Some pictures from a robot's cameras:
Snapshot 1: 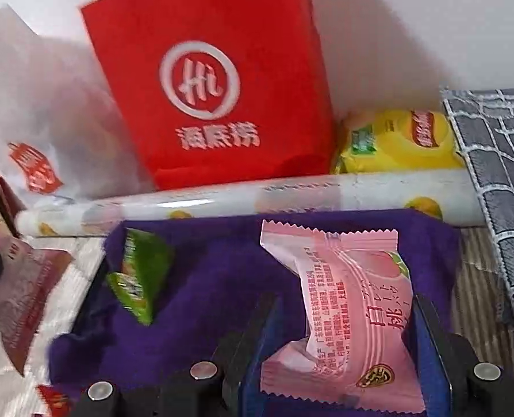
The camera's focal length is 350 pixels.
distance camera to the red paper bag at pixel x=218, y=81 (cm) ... 32
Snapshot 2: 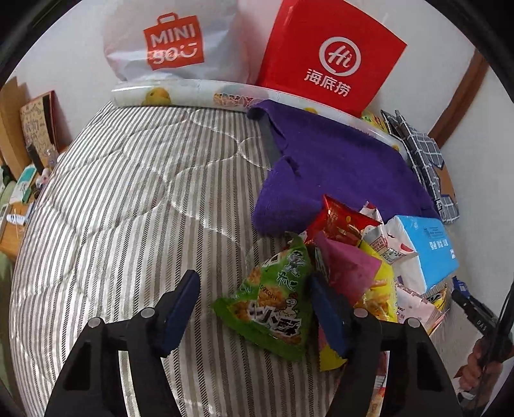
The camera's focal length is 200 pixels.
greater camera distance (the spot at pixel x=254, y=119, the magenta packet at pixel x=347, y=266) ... spot at pixel x=254, y=119
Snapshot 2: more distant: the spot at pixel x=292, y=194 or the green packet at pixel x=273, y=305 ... spot at pixel x=292, y=194
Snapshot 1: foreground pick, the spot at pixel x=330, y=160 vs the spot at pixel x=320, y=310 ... spot at pixel x=320, y=310
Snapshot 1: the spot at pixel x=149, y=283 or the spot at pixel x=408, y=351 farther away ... spot at pixel x=149, y=283
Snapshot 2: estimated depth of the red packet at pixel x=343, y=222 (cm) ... 14
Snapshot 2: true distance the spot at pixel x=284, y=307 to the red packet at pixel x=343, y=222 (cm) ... 8
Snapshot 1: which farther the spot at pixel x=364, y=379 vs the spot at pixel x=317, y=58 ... spot at pixel x=317, y=58
